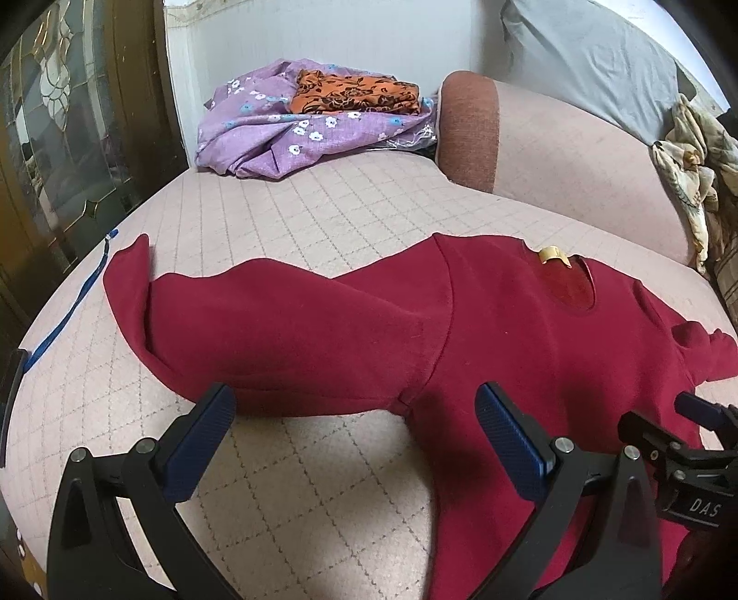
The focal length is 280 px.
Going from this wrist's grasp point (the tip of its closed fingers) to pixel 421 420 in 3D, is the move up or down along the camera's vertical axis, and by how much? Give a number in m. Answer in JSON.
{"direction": "down", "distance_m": 0.030}

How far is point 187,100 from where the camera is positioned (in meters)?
0.635

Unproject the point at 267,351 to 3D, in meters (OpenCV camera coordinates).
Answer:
(-0.052, 0.030, 0.161)

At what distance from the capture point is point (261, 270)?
201mm

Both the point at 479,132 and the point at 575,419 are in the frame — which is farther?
the point at 479,132

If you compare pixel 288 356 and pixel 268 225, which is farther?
pixel 268 225

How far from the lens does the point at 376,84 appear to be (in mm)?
500

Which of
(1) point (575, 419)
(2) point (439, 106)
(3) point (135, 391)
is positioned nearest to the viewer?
(1) point (575, 419)

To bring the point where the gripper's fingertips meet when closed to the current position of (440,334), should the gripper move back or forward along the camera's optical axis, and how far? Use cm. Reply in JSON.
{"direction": "forward", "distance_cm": 3.9}

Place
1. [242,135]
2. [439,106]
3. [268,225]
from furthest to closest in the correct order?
[439,106], [242,135], [268,225]

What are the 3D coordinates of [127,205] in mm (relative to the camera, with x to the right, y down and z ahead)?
(-665, -279, 596)

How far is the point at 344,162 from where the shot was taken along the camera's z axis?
0.402 meters

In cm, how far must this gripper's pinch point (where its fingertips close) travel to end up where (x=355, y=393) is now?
2.0

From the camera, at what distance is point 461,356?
16.0cm

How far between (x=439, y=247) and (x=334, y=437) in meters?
0.179

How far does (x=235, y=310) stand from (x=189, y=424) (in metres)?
0.121

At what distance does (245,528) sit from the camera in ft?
0.335

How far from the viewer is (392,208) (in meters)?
0.310

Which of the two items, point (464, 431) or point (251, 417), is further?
point (251, 417)

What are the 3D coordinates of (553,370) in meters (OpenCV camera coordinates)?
(0.133, 0.047, 0.151)

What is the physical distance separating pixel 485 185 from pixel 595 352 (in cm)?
35.3

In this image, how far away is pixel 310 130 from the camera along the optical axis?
38.6 centimetres

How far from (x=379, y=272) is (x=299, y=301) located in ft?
0.235

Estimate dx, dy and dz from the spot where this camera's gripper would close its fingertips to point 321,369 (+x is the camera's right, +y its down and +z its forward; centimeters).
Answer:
(-1.8, 0.4, 2.2)

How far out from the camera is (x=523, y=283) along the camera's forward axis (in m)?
0.210

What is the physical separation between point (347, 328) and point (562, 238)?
31.8 cm

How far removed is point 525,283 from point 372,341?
0.147 m
